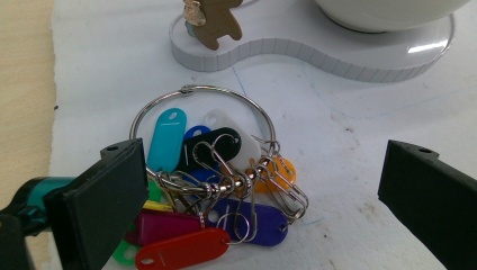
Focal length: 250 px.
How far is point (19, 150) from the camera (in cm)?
17.4
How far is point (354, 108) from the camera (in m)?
0.183
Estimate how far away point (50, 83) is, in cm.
20.1
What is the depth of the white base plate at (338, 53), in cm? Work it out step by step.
Actual span ≈ 22.8 cm
Opposite edges: (169, 30), (447, 48)
Apparent span = √((447 − 169)² + (48 − 30)²) = 279 px
Depth = focal length × actual span / apparent span = 250 × 22.8 / 279 = 20.4 cm
